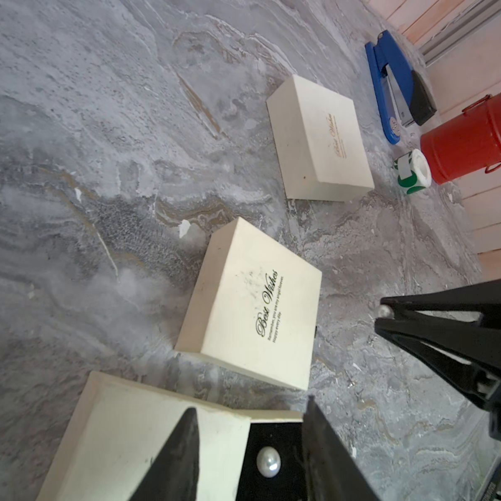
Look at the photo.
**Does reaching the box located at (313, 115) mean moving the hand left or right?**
right

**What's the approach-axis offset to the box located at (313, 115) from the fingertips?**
7.9 inches

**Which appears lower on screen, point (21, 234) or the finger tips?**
the finger tips

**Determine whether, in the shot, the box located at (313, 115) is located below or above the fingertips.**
above

